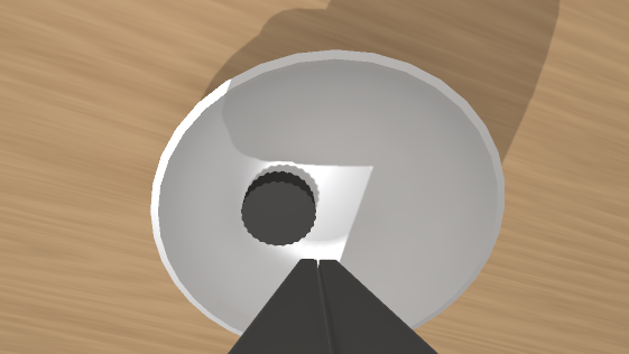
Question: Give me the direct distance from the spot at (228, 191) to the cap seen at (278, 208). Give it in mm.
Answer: ~28 millimetres.

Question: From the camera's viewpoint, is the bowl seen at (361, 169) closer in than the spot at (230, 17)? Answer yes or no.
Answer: No.

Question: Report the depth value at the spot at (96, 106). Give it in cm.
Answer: ~14.5 centimetres.

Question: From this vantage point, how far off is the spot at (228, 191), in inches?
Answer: ~6.3 inches.

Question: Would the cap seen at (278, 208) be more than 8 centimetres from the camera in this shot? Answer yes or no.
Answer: Yes.

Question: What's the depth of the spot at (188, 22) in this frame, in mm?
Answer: ~133 millimetres.

